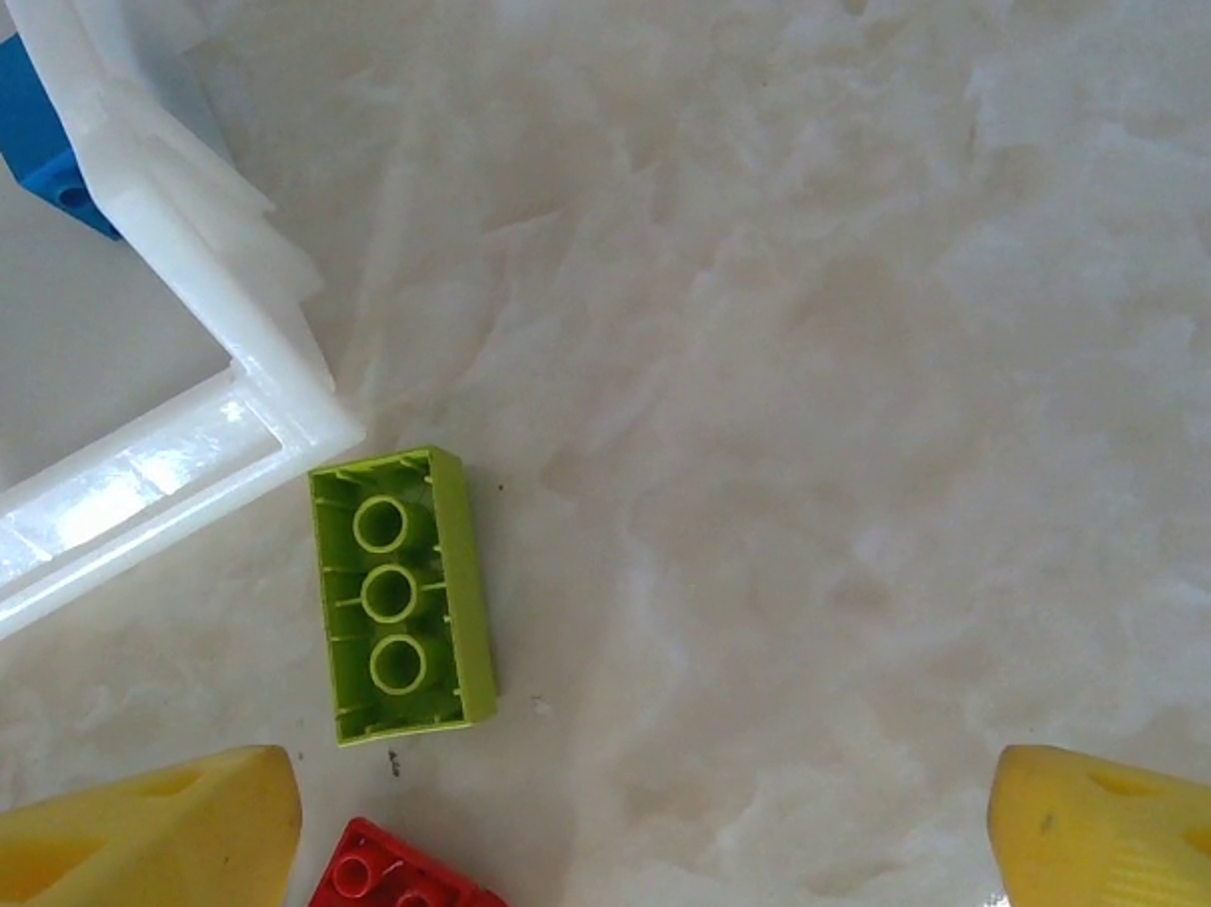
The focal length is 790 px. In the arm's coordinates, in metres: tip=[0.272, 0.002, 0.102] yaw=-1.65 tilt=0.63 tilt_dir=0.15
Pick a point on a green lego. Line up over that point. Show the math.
Green lego: at (403, 593)
Going straight down, the gripper lands at: (709, 700)
Gap right in the picture ~ -0.070 m
Gap up in the picture ~ 0.026 m
Picture right, in the arm's axes = (cos(yaw), sin(yaw)) = (cos(-1.65), sin(-1.65)) = (-0.079, -0.997)
Picture up, in the arm's axes = (-sin(yaw), cos(yaw)) = (0.997, -0.079)
Move = gap right * picture right + gap up * picture up = -0.070 * (-0.079, -0.997) + 0.026 * (0.997, -0.079) = (0.031, 0.068) m
New position = tip + move = (0.272, 0.002) + (0.031, 0.068) = (0.303, 0.070) m
Length of the move = sqrt(0.031**2 + 0.068**2) = 0.075 m
Lined up before moving (within 0.02 m)? 0.075 >= 0.02, so no
